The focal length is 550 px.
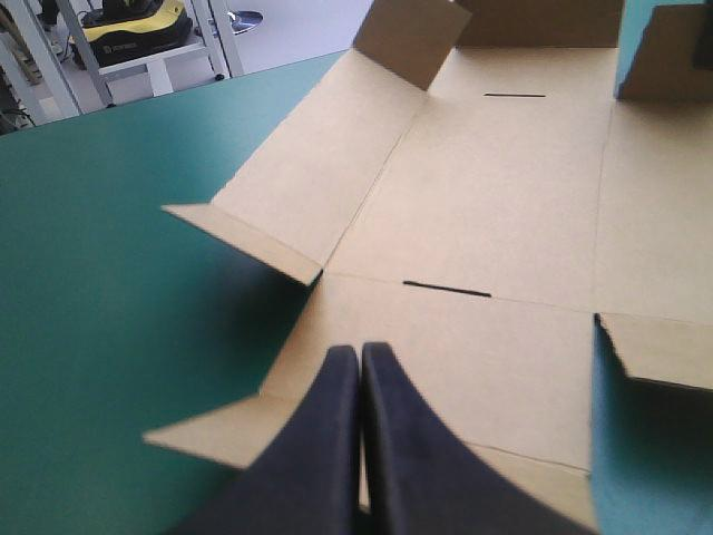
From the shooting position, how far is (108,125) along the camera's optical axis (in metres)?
0.65

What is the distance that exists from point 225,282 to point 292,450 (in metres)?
0.34

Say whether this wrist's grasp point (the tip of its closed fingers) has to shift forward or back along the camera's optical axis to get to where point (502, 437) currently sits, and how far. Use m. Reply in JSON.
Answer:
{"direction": "forward", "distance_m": 0.155}

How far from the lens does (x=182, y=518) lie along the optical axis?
0.27 meters

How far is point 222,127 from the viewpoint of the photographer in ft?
1.99

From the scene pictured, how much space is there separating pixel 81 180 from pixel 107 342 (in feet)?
0.80

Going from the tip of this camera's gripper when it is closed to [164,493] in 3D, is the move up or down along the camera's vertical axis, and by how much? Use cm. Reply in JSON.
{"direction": "down", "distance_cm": 9.6}

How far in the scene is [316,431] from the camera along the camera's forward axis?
8.2 centimetres

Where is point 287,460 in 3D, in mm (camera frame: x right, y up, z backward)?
(-9, -30, -75)

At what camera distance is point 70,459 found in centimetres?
30.4

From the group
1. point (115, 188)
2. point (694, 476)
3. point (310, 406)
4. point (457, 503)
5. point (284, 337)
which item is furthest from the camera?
point (115, 188)

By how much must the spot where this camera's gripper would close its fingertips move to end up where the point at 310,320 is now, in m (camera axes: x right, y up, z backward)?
(-0.028, -0.020, -0.233)

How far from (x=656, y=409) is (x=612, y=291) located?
7.5 centimetres

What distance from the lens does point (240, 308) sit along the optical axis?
0.38 metres

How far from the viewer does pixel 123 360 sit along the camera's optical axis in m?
0.36

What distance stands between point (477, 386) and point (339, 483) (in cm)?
24.4

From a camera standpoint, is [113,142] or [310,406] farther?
[113,142]

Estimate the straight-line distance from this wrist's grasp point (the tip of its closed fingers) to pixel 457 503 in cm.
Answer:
5.8

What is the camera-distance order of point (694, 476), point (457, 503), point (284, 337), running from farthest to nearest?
point (284, 337) > point (694, 476) > point (457, 503)

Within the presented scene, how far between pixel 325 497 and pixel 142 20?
2782 millimetres

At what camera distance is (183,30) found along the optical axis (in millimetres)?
2500

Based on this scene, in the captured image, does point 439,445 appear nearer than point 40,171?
Yes

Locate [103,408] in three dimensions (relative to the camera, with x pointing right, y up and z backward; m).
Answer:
(-0.147, -0.099, -0.328)

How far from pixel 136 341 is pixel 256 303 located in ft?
0.27

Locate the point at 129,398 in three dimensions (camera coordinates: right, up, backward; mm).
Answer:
(-133, -95, -332)

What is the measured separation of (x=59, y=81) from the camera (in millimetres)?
1249
